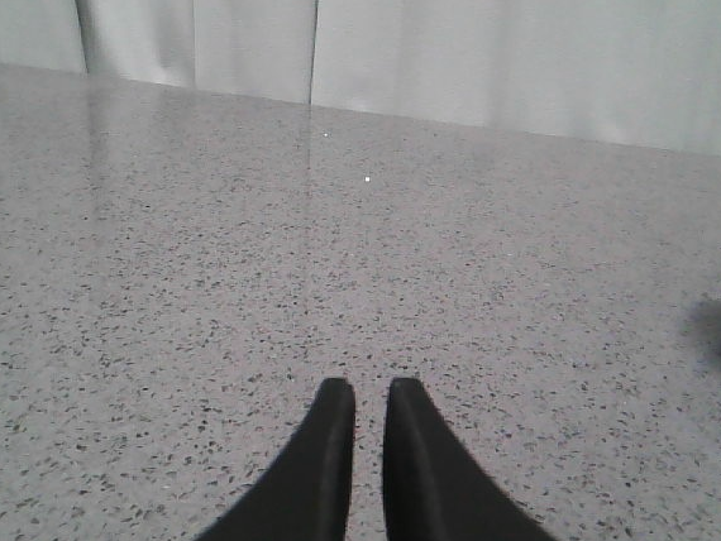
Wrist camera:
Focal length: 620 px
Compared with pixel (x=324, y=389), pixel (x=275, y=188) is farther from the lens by 31.1 cm.
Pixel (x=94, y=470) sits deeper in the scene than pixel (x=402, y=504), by 11.0 cm.
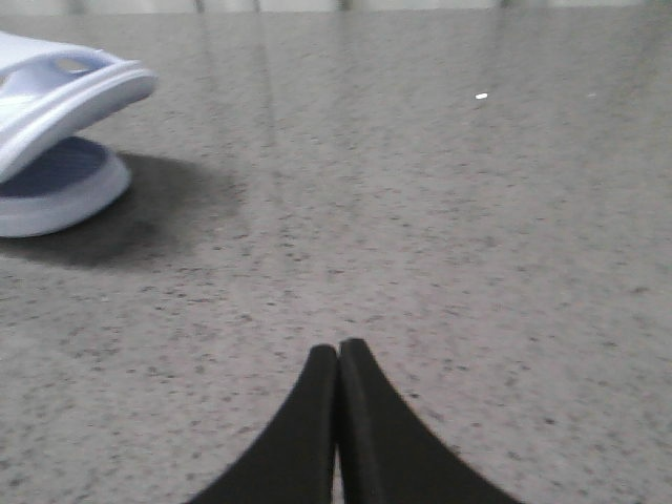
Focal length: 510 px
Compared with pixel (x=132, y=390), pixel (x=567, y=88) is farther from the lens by 17.0 cm.
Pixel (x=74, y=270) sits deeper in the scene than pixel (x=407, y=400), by 7.2 cm.
